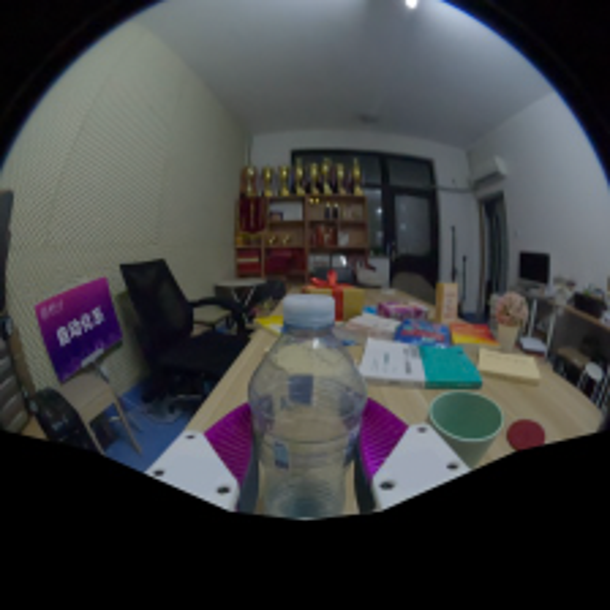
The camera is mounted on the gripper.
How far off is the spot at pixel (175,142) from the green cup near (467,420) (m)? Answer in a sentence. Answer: The green cup near (467,420) and the spot at pixel (175,142) sit about 2.44m from each other.
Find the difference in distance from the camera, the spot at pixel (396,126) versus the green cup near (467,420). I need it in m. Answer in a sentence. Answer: The additional distance from the camera to the spot at pixel (396,126), beyond the green cup near (467,420), is 2.59m.
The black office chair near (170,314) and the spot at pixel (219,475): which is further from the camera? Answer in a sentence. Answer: Measured from the camera, the farther of the black office chair near (170,314) and the spot at pixel (219,475) is the black office chair near (170,314).
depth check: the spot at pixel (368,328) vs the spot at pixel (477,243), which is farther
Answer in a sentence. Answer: Between the spot at pixel (368,328) and the spot at pixel (477,243), the greater distance from the camera belongs to the spot at pixel (477,243).
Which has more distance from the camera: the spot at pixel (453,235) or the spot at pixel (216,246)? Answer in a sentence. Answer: Of the spot at pixel (216,246) and the spot at pixel (453,235), the camera is farther from the spot at pixel (453,235).
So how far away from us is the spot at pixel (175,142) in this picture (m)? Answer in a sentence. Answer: The estimated depth of the spot at pixel (175,142) from the camera is 1.50m.
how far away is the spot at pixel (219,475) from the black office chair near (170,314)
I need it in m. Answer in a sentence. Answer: The vector from the black office chair near (170,314) to the spot at pixel (219,475) has a length of 1.54m.
